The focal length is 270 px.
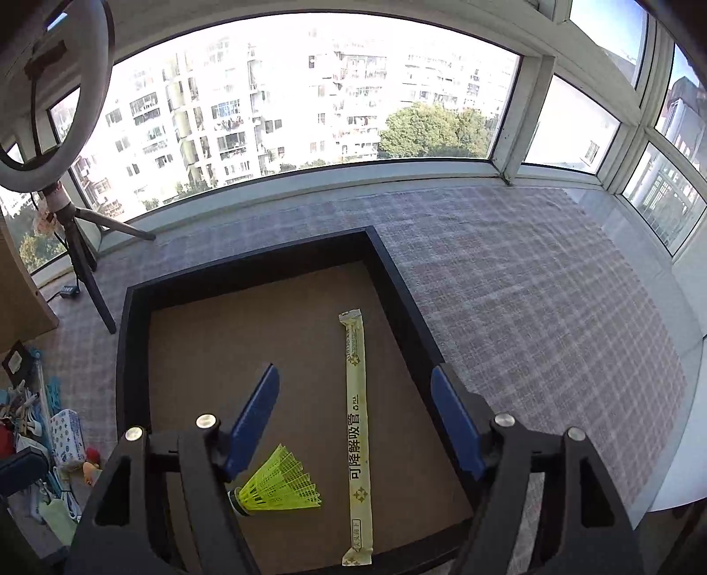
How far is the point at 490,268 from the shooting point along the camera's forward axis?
14.20 inches

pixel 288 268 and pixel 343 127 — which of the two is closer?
pixel 288 268

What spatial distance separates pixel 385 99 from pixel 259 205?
0.915ft

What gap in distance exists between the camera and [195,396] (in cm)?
23.5

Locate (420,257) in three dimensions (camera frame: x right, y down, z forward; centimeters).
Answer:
(9.0, -5.1, 36.4)

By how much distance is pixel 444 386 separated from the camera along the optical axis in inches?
3.87

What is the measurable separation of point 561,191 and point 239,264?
0.81 m

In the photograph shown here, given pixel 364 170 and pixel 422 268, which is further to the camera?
pixel 364 170

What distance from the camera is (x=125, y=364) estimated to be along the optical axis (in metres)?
0.20

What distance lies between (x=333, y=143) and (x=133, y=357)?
0.43 m

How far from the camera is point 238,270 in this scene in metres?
0.29

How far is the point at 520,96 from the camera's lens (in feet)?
1.21

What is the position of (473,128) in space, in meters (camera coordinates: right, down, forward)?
(0.250, -0.349, 0.455)

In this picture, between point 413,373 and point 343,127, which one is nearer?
point 413,373

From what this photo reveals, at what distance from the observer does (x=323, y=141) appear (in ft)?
1.33

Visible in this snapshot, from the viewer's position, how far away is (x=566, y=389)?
0.834 ft

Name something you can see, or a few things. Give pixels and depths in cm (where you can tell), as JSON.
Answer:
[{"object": "yellow shuttlecock", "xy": [278, 488], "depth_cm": 15.5}, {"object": "tripod", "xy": [75, 247]}, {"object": "black-rimmed tray", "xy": [128, 354], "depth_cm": 21.1}, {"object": "long yellow wrapped straw", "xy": [357, 424], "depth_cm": 22.5}]

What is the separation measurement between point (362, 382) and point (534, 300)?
277 mm
